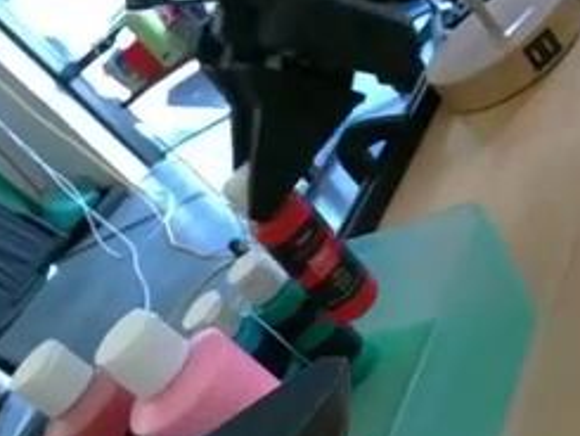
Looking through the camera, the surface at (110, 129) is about 187.4 in away.
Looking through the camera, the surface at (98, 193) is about 191.8 in away.
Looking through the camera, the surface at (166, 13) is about 100.8 in away.
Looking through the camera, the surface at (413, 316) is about 17.9 in away.
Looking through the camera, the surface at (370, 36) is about 12.2 in away.
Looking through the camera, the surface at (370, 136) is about 26.6 in away.
